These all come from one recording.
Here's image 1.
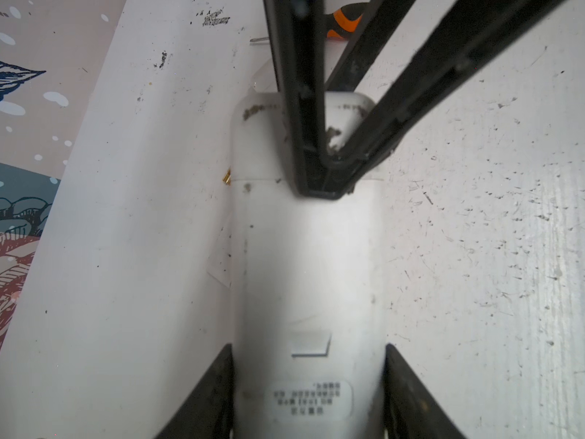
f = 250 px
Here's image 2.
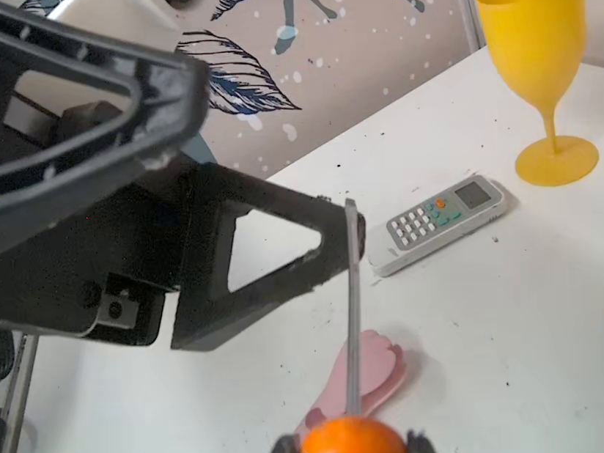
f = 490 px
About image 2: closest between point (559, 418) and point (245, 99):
Point (559, 418).
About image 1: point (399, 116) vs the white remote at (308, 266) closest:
Point (399, 116).
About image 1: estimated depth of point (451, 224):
176 mm.
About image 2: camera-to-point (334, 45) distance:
696 mm.
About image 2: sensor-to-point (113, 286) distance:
184 mm.
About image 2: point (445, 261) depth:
422 mm.
